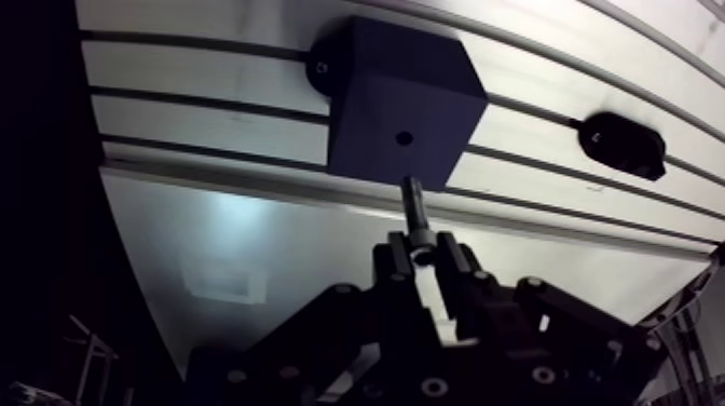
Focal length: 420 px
The z-distance from the camera to the spot at pixel (322, 98) is 0.288 m.
The range from the camera to the spot at pixel (617, 180) is 0.344 m.
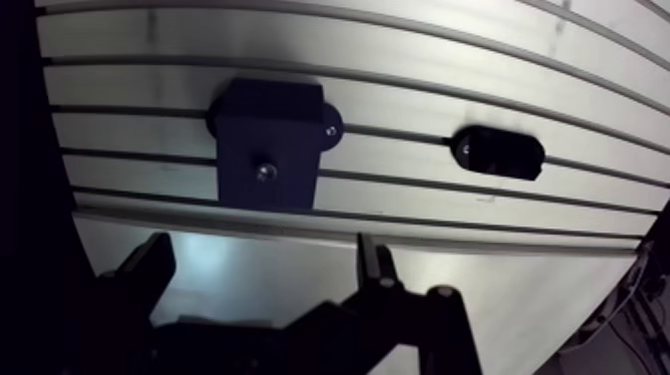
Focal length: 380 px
The z-distance from the camera to the spot at pixel (133, 21) is 0.258 m.
The range from the camera to the spot at pixel (440, 54) is 0.291 m.
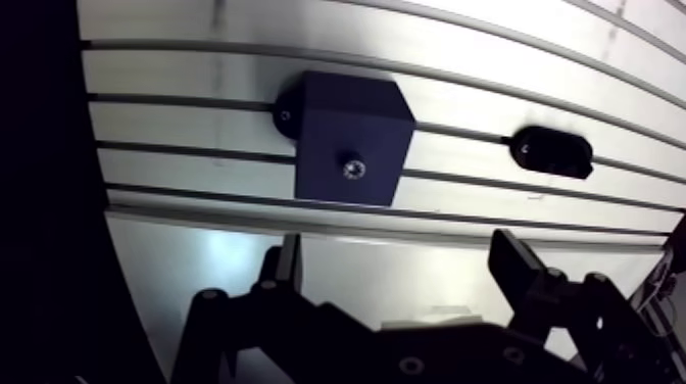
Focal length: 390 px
The z-distance from the camera to the spot at pixel (362, 88) is 0.285 m.
The range from the camera to the spot at pixel (626, 189) is 0.390 m.
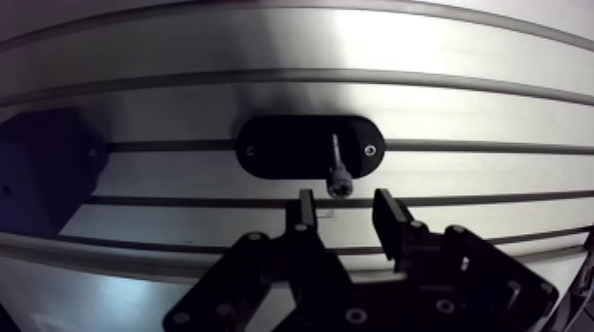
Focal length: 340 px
The z-distance from the camera to the spot at pixel (492, 147) is 0.241 m.
The range from the camera to the spot at pixel (127, 64) is 0.214 m.
